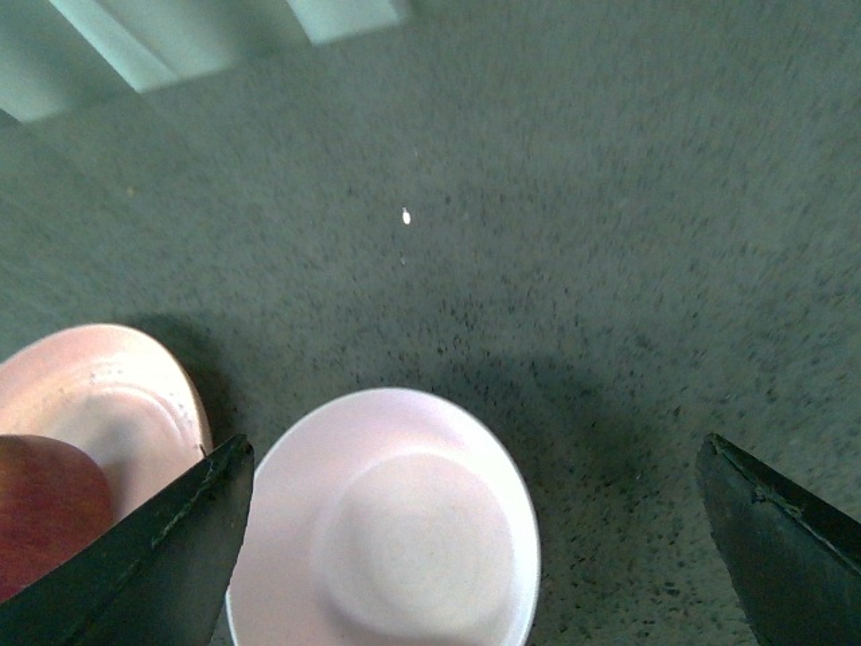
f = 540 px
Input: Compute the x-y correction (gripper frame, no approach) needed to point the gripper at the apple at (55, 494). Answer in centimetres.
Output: 18.1 centimetres to the left; 11.9 centimetres down
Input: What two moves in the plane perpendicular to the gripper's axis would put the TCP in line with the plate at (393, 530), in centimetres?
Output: 2.4 centimetres to the left; 11.8 centimetres down
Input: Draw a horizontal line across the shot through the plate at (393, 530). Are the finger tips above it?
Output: yes
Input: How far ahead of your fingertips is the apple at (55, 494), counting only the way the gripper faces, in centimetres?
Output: 9.7 centimetres
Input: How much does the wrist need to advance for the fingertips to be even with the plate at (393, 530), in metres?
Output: 0.078 metres
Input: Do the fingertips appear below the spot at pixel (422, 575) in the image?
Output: no
